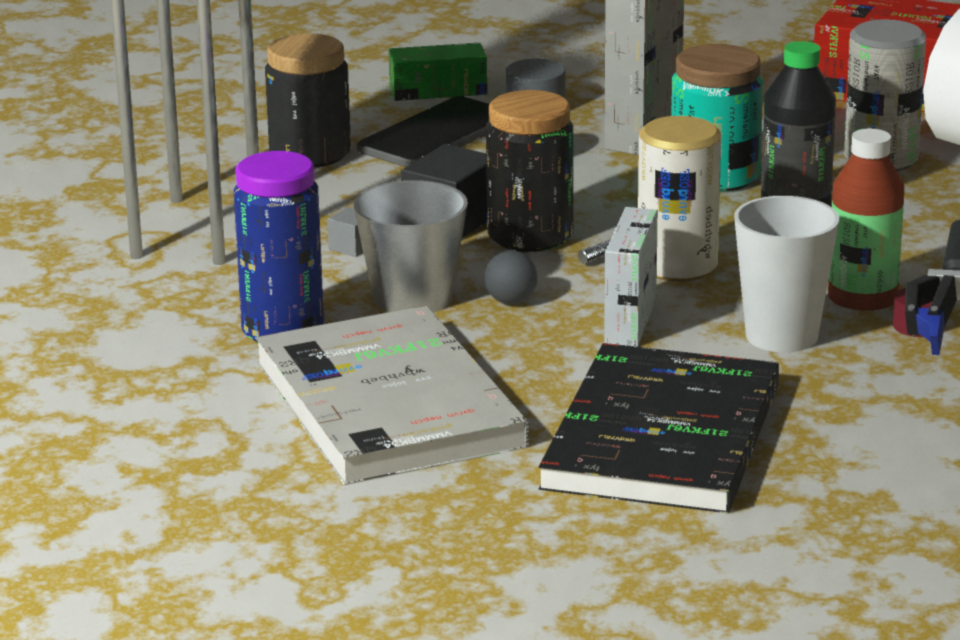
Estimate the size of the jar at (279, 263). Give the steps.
True size ≈ 14.0 cm
Edges: (273, 151), (284, 331)
Size in pixels = √((284 - 273)² + (331 - 151)²) = 180 px
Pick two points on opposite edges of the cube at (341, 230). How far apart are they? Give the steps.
True size ≈ 3.4 cm
Edges: (338, 213), (346, 253)
Size in pixels = √((346 - 338)² + (253 - 213)²) = 41 px
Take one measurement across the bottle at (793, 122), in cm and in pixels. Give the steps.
True size ≈ 5.9 cm
Edges: (764, 121), (834, 124)
Size in pixels = √((834 - 764)² + (124 - 121)²) = 70 px
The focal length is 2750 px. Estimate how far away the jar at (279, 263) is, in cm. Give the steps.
Depth = focal length × true size / size in pixels = 2750 × 14.0 / 180 = 213.9 cm
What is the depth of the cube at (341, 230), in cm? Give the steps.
Depth = focal length × true size / size in pixels = 2750 × 3.4 / 41 = 228.0 cm
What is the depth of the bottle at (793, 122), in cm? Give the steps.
Depth = focal length × true size / size in pixels = 2750 × 5.9 / 70 = 231.8 cm
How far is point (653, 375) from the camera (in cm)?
205.4
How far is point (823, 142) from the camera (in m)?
2.324
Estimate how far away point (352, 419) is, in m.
1.991
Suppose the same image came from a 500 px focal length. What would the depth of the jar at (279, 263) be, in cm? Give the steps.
Depth = focal length × true size / size in pixels = 500 × 14.0 / 180 = 38.9 cm
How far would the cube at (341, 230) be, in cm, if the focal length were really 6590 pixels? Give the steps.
Depth = focal length × true size / size in pixels = 6590 × 3.4 / 41 = 546.5 cm
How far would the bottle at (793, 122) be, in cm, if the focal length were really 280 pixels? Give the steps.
Depth = focal length × true size / size in pixels = 280 × 5.9 / 70 = 23.6 cm
